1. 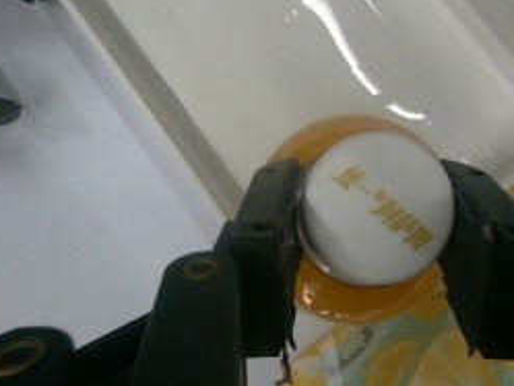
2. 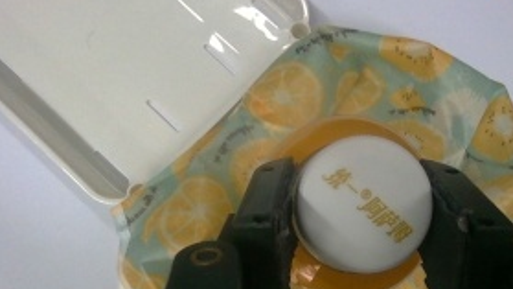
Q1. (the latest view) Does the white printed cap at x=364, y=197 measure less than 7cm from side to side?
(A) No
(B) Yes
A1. B

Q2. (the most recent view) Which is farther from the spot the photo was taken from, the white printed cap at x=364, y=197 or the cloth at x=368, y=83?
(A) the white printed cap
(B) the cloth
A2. B

